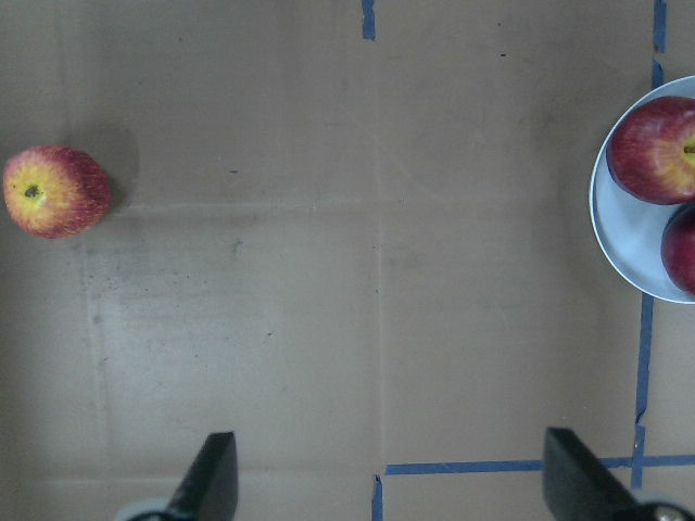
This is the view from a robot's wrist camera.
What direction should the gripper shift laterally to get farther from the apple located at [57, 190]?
Right.
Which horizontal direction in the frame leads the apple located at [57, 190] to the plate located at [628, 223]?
Right.
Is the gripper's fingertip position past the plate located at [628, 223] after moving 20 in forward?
Yes.
